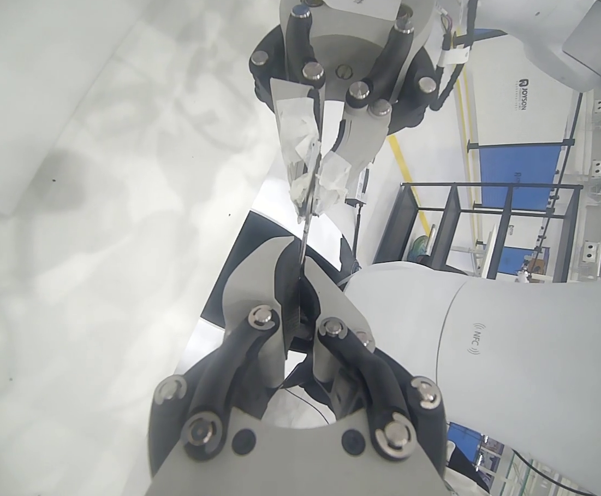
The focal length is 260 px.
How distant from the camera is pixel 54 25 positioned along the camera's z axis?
13.3 cm

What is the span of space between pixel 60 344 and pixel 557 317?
18.05 inches

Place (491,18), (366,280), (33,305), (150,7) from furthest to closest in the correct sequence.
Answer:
(366,280) → (491,18) → (150,7) → (33,305)

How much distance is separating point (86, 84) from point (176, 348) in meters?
0.204

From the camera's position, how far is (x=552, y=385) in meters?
0.236

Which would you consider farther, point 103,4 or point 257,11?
point 257,11

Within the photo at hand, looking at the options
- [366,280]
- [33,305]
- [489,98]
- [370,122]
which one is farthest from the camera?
[489,98]

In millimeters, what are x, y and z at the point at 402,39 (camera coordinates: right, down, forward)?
(42, -86, 107)

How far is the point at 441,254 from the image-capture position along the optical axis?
194.9cm

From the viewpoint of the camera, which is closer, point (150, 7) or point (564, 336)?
point (150, 7)

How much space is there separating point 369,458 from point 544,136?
4.771m

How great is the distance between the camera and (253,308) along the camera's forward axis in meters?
0.096

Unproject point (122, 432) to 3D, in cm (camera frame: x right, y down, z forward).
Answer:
(-14.9, 15.3, 20.0)

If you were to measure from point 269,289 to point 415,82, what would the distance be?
10.6 cm

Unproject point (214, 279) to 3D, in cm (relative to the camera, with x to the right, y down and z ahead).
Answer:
(-8.3, 3.0, 25.0)

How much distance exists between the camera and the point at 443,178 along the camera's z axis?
3320mm

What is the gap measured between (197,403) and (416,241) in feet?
9.205

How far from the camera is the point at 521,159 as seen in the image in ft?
11.807

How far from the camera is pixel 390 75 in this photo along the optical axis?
0.107 m

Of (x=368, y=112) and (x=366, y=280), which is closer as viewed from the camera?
(x=368, y=112)

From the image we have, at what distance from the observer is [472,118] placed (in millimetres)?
3569

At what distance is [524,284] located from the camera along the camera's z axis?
1.085ft

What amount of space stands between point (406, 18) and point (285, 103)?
66 millimetres
